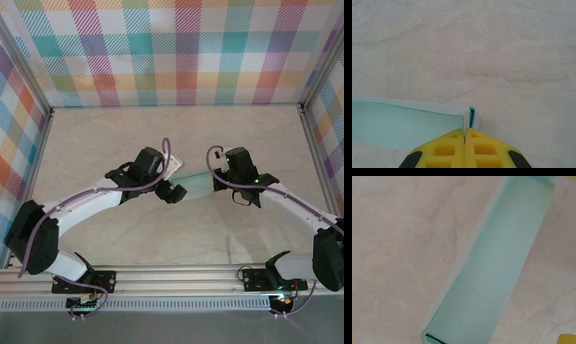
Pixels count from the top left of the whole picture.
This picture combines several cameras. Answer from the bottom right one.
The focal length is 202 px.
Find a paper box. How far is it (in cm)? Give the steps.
Pixel: (496, 274)
Opposite edges: (468, 257), (516, 279)
Size in pixels = sqrt((516 - 468)^2 + (279 - 257)^2) = 53 px
Physical size: about 3.6 cm
Distance from the camera = focal length * physical size / size in pixels = 202 * 3.6 / 53 = 13.7 cm
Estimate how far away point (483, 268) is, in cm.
13.8
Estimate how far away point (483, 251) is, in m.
0.14
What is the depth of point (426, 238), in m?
0.26
